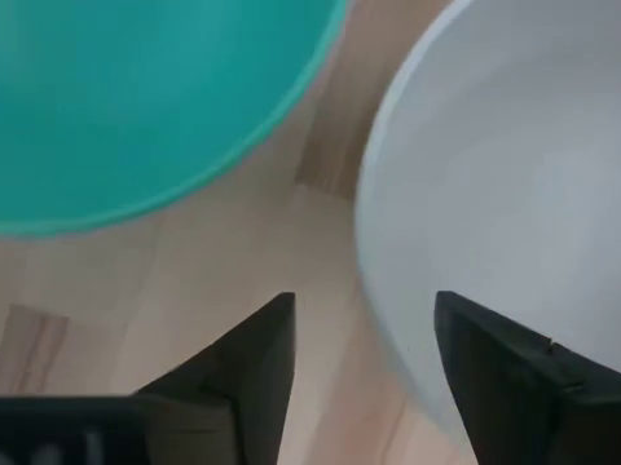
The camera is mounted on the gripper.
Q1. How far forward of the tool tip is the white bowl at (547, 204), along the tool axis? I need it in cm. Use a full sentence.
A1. In the gripper's forward direction, the gap from the tips to the white bowl at (547, 204) measures 8.5cm.

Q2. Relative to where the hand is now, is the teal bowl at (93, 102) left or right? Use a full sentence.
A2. The teal bowl at (93, 102) is positioned to the gripper's left.

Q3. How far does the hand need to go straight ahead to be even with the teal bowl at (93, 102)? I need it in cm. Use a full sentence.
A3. To be level with the teal bowl at (93, 102), the gripper must still advance 6.3cm.

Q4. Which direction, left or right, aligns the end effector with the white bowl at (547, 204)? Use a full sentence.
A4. In the photo, the white bowl at (547, 204) is found to the right of the gripper.

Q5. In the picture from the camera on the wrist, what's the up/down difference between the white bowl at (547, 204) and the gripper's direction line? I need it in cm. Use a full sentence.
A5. In the gripper frame, the vertical correction needed to align with the white bowl at (547, 204) is 0.2cm up.

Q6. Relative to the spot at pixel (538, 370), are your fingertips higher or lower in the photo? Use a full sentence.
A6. In the photo, the fingertips appear higher than the spot at pixel (538, 370).

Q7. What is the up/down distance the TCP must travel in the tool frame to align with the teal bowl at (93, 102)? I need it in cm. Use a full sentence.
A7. To bring the jaws onto the teal bowl at (93, 102) vertically in the wrist view, the gripper should travel 4.7cm up.

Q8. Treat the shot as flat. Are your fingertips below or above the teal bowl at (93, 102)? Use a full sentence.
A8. The fingertips appear below the teal bowl at (93, 102) in the shot.

